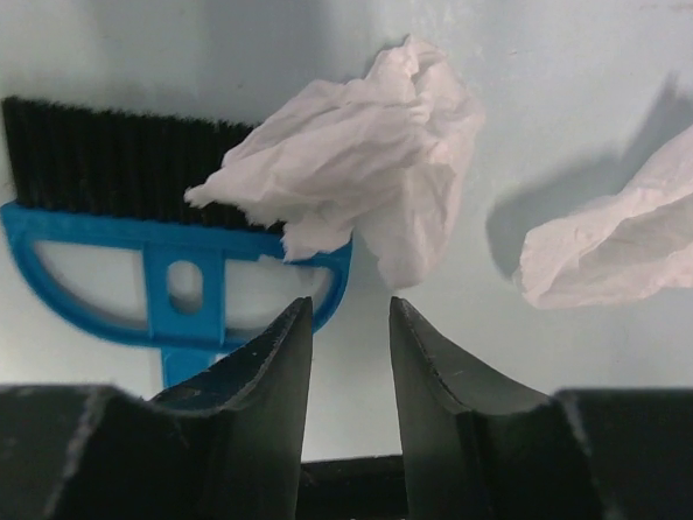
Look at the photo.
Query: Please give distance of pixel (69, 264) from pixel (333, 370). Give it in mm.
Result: 99 mm.
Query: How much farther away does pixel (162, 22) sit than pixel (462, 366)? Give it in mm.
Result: 30 mm.
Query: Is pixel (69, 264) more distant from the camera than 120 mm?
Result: Yep.
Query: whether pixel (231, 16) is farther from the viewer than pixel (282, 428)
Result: Yep.
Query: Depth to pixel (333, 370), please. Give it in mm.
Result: 175 mm.
